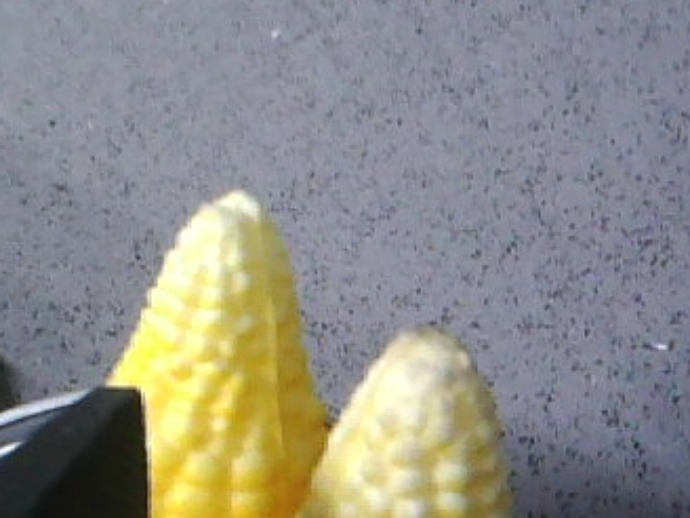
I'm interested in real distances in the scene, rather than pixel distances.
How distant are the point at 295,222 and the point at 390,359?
0.299 meters

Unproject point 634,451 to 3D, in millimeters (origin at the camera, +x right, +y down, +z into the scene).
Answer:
(85, 57, 302)

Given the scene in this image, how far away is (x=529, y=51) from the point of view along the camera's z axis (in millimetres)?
408

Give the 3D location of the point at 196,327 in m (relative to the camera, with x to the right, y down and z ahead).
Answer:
(-0.021, 0.010, 0.151)

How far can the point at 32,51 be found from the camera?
59.2 centimetres

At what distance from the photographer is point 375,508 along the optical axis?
11.9 centimetres

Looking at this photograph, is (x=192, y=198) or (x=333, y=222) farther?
(x=192, y=198)

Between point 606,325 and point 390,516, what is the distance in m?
0.224

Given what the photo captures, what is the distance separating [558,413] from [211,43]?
28.1 centimetres

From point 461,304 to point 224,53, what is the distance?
21.0 cm

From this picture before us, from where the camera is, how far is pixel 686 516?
0.284m

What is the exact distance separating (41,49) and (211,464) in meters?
0.483

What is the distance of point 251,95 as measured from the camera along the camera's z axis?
0.478 metres

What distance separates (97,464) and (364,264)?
0.947 feet

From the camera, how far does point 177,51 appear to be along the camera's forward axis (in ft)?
1.725

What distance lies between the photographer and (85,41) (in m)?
0.572

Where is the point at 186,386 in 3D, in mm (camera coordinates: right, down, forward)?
(-22, 18, 152)

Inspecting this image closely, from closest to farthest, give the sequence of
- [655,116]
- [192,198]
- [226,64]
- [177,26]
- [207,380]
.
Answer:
[207,380] → [655,116] → [192,198] → [226,64] → [177,26]

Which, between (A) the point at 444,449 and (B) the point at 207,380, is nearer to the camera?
(A) the point at 444,449

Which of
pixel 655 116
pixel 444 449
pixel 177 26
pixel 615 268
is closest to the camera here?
pixel 444 449

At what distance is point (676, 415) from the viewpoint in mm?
300

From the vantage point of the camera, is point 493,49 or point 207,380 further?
point 493,49

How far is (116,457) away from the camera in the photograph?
0.359 feet
